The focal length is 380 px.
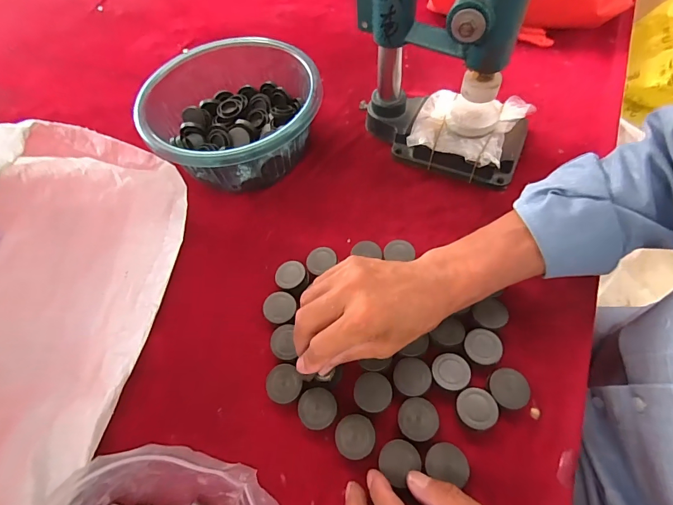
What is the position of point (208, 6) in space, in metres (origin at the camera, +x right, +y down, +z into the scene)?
(-0.241, -0.464, 0.708)

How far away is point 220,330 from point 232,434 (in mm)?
99

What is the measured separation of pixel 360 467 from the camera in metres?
0.304

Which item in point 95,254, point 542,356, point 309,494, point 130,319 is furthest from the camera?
point 95,254

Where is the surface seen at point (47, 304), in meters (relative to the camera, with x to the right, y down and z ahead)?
(-0.320, 0.058, 0.415)

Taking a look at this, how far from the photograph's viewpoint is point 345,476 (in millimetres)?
305

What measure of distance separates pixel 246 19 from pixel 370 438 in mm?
704

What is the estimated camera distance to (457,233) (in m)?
0.417

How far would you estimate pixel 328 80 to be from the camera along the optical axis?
0.576 m

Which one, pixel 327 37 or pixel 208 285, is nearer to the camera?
pixel 208 285

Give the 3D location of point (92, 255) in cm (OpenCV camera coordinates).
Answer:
(-28.8, 0.3, 44.3)

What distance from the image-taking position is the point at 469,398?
1.036 feet

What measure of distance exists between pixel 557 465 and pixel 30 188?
65.3 centimetres

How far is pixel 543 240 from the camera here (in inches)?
12.10

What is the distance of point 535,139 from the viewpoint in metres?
0.482

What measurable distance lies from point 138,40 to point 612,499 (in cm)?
91.3

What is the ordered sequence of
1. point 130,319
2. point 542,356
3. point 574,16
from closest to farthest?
point 542,356 → point 130,319 → point 574,16

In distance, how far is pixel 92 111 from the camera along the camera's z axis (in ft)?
1.898

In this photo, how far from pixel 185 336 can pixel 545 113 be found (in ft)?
1.745

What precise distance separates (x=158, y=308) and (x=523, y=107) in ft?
1.586

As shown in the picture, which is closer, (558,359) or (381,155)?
(558,359)

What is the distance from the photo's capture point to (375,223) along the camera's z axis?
1.416 ft

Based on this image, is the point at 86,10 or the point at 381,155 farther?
the point at 86,10
